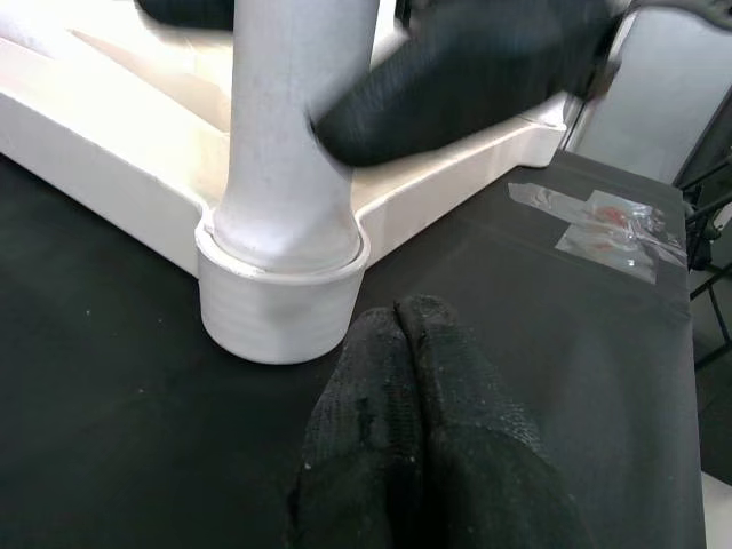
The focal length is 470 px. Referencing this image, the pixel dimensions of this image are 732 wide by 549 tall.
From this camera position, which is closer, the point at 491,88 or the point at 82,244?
the point at 491,88

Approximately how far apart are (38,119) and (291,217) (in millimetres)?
133

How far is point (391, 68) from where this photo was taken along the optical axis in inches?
3.18

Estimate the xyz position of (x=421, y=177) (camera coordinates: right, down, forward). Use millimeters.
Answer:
(23, -45, 215)

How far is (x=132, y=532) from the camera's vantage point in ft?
0.354

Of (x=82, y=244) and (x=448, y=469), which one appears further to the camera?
(x=82, y=244)

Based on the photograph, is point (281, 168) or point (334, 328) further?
point (334, 328)

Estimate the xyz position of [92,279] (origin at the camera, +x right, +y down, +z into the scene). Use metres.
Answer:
(-0.105, 0.001, 0.176)

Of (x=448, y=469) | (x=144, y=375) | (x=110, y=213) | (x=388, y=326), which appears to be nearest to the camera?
(x=448, y=469)

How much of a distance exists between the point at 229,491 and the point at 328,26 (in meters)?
0.113

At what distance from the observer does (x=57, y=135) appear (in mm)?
184

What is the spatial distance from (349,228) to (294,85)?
0.050 m

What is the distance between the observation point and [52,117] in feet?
0.595

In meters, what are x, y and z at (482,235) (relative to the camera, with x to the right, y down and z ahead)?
(0.067, -0.025, 0.283)

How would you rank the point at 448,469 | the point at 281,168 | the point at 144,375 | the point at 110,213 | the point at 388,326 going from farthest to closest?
the point at 110,213
the point at 144,375
the point at 281,168
the point at 388,326
the point at 448,469

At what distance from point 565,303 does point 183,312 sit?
18.0cm

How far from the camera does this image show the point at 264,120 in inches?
4.39

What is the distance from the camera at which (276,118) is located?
0.361 feet

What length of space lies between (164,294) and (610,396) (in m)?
0.176

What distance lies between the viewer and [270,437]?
0.135 meters

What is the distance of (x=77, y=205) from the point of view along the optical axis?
0.213 meters

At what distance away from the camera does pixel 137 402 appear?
13.8cm
